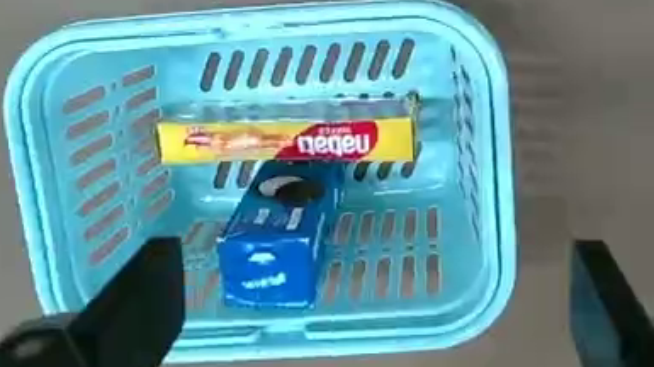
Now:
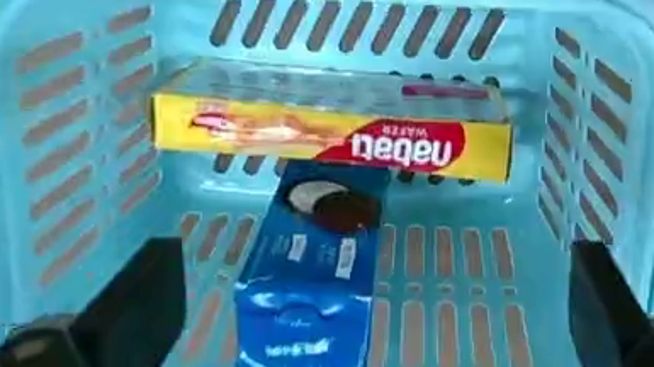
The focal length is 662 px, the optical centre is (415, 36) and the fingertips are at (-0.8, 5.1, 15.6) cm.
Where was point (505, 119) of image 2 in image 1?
[407, 116]
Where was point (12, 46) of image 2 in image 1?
[58, 97]
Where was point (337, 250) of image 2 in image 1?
[289, 215]
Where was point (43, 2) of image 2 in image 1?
[75, 66]
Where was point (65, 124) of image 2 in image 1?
[98, 150]
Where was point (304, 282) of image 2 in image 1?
[265, 234]
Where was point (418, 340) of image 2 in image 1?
[361, 281]
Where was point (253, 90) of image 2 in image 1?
[232, 118]
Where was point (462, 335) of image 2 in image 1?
[394, 275]
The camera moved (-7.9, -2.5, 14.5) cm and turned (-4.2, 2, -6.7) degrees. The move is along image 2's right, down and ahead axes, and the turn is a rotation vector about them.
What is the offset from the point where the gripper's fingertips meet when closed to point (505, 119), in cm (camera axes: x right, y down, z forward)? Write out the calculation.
In image 1: (407, 116)
Lens distortion: small
Without the rotation = (407, 116) rotated by (4.2, -2, 6.7) degrees = (378, 64)
Shift in x = 378 - 505 = -127 px
Pixels from centre = 378 - 415 = -37 px
Depth = (focal length * move right - pixels from centre * move ahead) / shift = (662 * (-7.9) - (-37) * 14.5) / (-127) = (-5229.8 - (-536.5)) / (-127) = -4693.3 / (-127) = 37.0 cm
Right of the camera = (x - centre x) * depth / focal length = (505 - 415) * 37.0 / 662 = 5.0 cm
Down from the camera = (y - centre y) * depth / focal length = (119 - 36) * 37.0 / 662 = 4.6 cm
Offset = (right, down, depth) - fingertips = (5.0, 4.6, 37.0) - (-0.8, 5.1, 15.6) = (5.8, -0.5, 21.4) cm
Between the fingers? no
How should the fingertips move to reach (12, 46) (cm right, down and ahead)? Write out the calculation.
In image 1: (58, 97)
Lens distortion: small
Without the rotation = (58, 97) rotated by (4.2, -2, 6.7) degrees = (26, 5)
Shift in y = 5 - 46 = -41 px
Pixels from centre = 5 - 36 = -31 px
Depth = (focal length * move down - pixels from centre * move ahead) / shift = (662 * (-2.5) - (-31) * 14.5) / (-41) = (-1655 - (-449.5)) / (-41) = -1205.5 / (-41) = 29.4 cm
Right of the camera: about -18.1 cm
Down from the camera: about 0.5 cm
Offset = (right, down, depth) - fingertips = (-18.1, 0.5, 29.4) - (-0.8, 5.1, 15.6) = (-17.3, -4.6, 13.8) cm
Between the fingers? no
